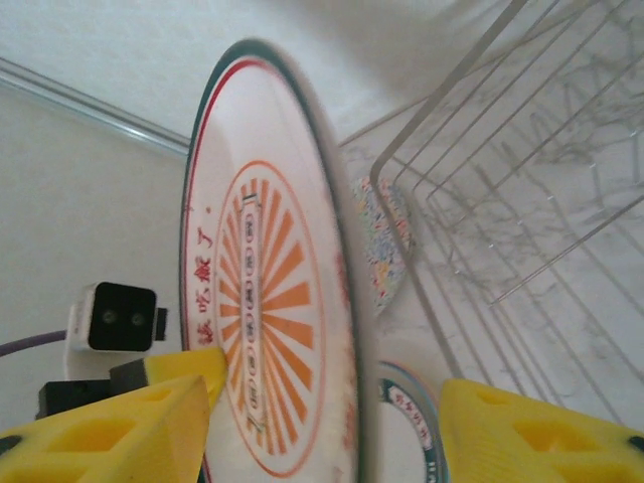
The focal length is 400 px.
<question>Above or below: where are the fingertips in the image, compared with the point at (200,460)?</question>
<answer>above</answer>
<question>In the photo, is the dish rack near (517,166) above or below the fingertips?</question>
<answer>above</answer>
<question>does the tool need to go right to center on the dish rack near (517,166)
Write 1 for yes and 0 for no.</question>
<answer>1</answer>
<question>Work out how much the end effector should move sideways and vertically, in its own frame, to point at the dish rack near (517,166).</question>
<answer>216 mm to the right / 33 mm down</answer>
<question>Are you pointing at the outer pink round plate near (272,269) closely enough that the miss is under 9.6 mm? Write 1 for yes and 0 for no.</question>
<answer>0</answer>
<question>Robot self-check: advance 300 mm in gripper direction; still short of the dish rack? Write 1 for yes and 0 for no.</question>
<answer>1</answer>
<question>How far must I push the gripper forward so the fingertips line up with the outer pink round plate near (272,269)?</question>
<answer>45 mm</answer>
